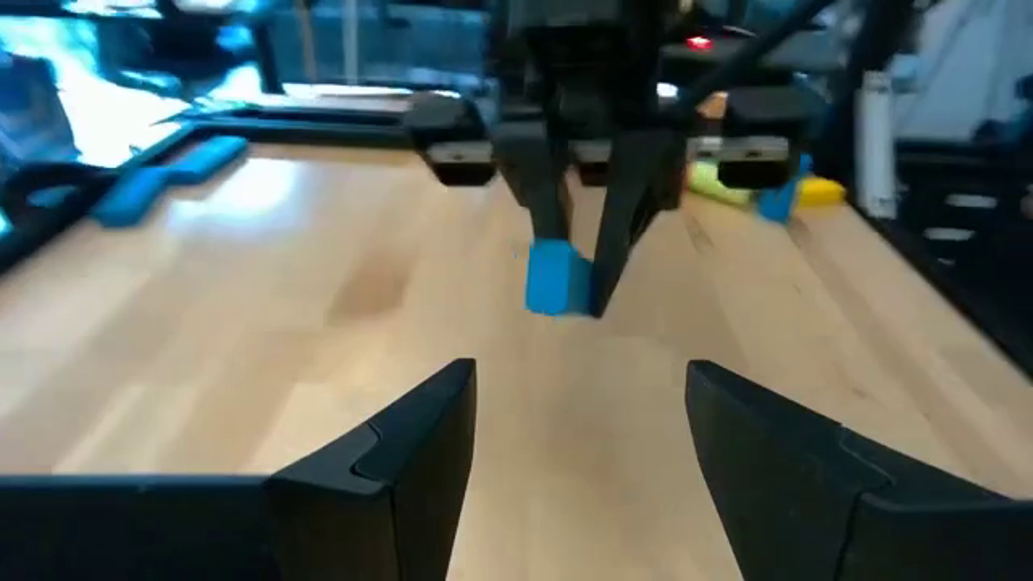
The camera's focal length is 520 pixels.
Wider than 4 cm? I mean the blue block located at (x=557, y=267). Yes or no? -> No
